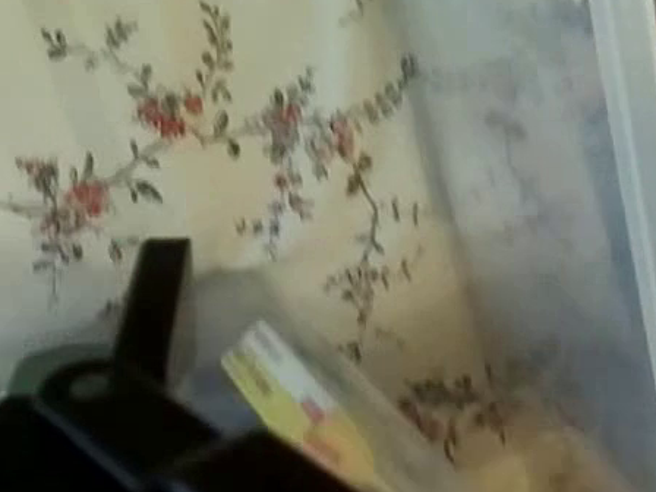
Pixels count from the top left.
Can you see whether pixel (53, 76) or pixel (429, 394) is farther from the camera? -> pixel (429, 394)
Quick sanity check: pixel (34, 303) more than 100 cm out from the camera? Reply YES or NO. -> NO
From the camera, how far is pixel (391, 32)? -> 48.9 cm
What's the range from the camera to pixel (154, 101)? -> 46.9 cm
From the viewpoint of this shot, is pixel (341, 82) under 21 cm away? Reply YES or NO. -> NO
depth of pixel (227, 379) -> 46.2 cm
